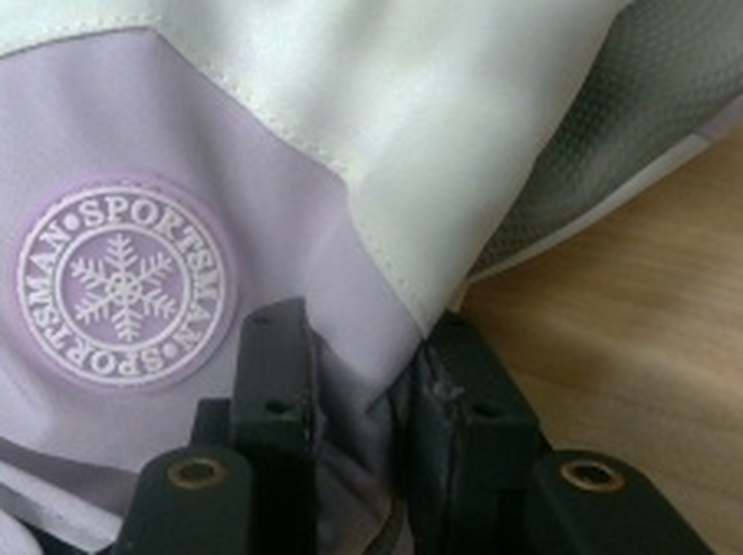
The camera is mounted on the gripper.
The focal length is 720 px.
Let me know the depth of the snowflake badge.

8.6 centimetres

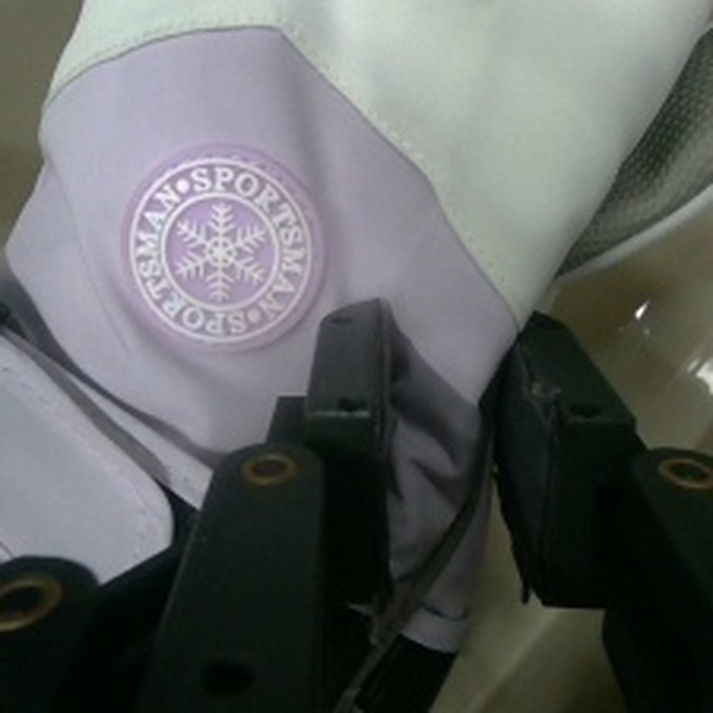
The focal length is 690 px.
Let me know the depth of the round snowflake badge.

8.6 centimetres

